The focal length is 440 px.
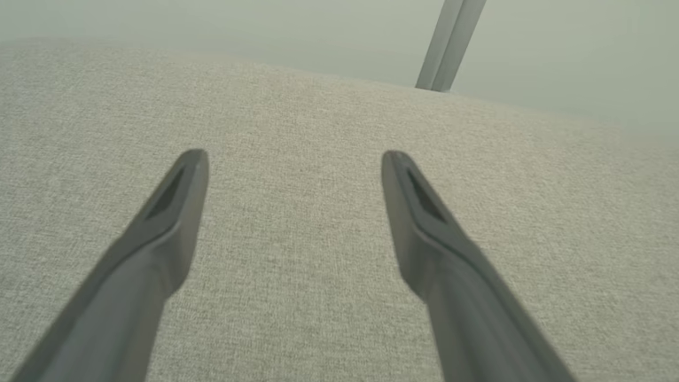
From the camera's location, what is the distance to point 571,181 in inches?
14.89

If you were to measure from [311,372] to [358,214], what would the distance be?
0.350 feet

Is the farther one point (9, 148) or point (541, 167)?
point (541, 167)

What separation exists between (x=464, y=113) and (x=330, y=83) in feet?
0.44

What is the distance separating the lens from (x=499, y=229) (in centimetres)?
30.5

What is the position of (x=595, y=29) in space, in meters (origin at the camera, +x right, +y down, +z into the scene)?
(0.413, -0.262, 0.729)

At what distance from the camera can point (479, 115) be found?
0.44 m

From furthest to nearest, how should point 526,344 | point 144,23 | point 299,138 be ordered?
1. point 144,23
2. point 299,138
3. point 526,344

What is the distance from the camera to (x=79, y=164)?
260mm

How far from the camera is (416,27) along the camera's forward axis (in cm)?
72.7

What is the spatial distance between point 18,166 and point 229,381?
189 millimetres

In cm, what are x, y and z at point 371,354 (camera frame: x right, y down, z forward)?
(1.5, 7.7, 21.9)

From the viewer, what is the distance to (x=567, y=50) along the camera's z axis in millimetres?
752

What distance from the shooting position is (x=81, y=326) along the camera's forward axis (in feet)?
0.21

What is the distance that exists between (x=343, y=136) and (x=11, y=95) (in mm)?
268

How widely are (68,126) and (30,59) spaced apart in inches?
5.36

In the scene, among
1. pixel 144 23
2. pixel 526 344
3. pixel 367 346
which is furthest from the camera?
pixel 144 23

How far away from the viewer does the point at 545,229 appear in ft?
1.04

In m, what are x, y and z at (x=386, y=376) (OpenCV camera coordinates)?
(0.021, 0.084, 0.213)

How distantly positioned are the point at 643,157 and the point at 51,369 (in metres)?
0.52

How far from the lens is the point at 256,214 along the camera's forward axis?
262mm

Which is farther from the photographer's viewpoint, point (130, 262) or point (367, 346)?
point (367, 346)

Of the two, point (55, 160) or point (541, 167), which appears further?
point (541, 167)
